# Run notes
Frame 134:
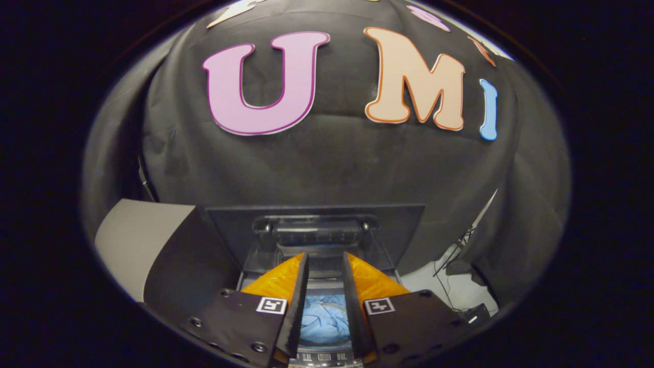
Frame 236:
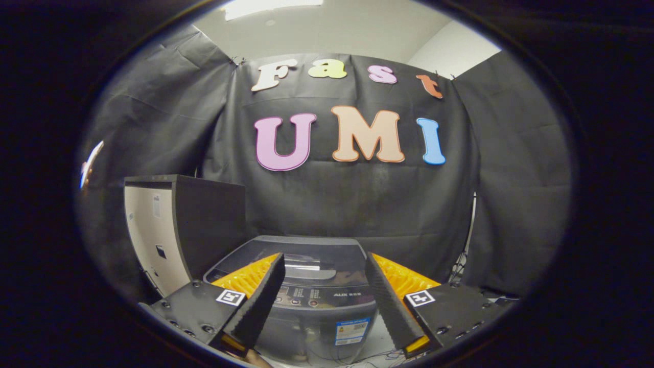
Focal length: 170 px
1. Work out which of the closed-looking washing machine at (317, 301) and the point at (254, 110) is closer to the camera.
the closed-looking washing machine at (317, 301)
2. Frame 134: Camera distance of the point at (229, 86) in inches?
9.9 inches
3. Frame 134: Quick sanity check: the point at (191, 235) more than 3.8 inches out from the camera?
yes
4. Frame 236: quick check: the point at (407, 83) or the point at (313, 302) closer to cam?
the point at (313, 302)
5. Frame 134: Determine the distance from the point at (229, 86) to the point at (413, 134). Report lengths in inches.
17.8 inches
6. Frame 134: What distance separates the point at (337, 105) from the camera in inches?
11.9 inches
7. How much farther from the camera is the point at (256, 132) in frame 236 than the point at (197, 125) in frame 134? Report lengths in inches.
15.5 inches
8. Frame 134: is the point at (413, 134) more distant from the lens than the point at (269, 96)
yes
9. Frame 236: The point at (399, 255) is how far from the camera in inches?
27.2 inches
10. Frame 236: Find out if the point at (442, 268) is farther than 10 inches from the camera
yes
